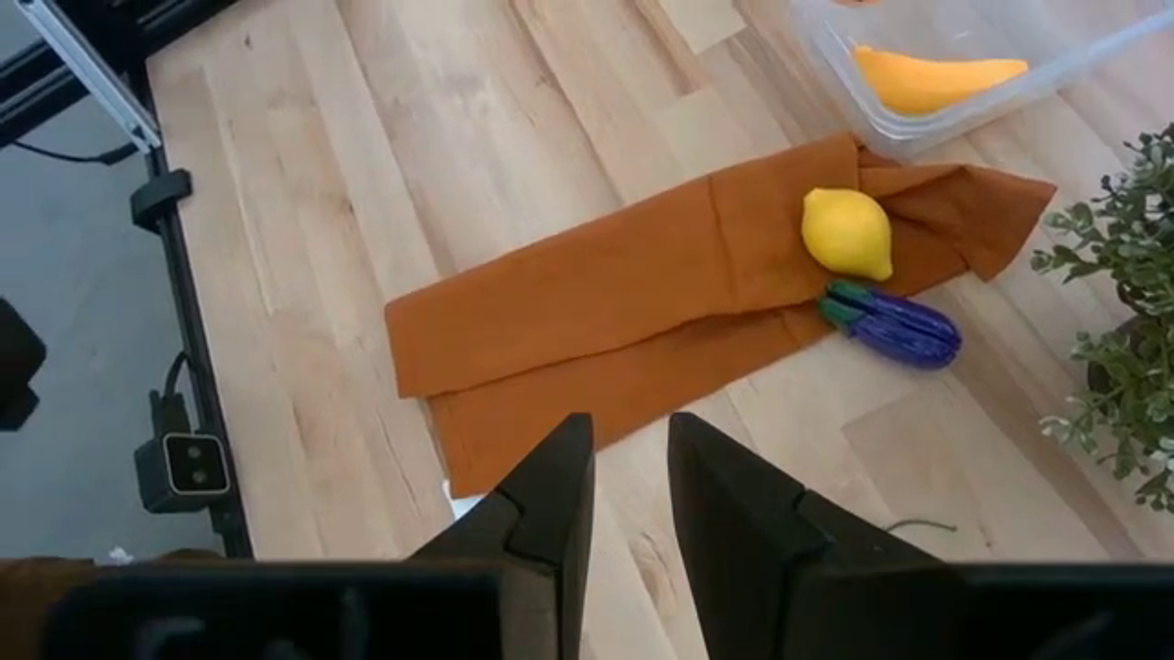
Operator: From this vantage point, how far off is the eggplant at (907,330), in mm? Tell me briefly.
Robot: It's 317 mm away.
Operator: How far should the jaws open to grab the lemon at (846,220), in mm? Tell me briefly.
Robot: About 47 mm across.
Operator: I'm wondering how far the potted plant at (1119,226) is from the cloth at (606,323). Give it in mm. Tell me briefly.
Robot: Just about 246 mm.
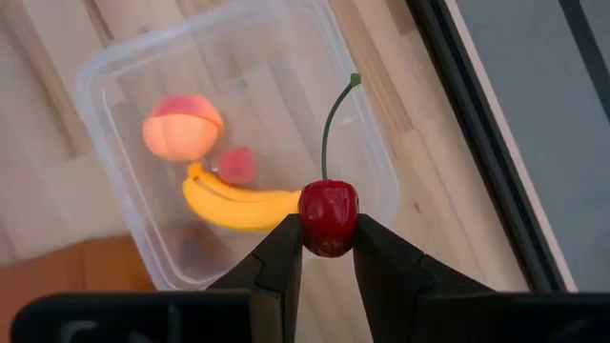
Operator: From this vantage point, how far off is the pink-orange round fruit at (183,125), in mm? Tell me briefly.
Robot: It's 216 mm away.
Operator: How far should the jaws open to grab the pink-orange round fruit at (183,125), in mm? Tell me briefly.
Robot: About 53 mm across.
